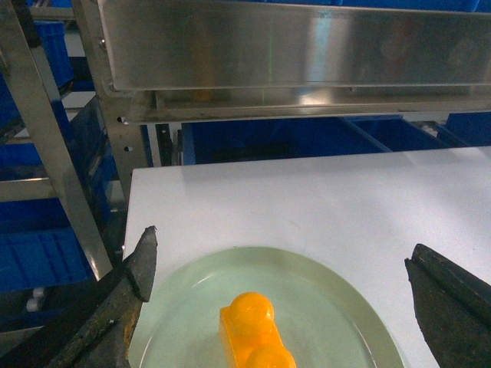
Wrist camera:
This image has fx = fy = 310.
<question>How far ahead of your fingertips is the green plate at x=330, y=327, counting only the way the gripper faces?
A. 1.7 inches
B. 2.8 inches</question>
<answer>B. 2.8 inches</answer>
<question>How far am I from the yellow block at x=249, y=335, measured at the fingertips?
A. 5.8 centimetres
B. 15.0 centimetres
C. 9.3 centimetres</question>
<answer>C. 9.3 centimetres</answer>
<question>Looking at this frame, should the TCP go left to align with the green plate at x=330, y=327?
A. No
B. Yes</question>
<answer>A. No</answer>
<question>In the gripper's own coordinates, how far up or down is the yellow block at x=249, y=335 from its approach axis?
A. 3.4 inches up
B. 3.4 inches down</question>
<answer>B. 3.4 inches down</answer>
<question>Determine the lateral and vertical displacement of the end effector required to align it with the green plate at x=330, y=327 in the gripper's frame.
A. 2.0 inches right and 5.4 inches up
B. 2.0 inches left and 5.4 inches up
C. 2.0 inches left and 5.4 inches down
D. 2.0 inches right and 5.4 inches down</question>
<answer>D. 2.0 inches right and 5.4 inches down</answer>
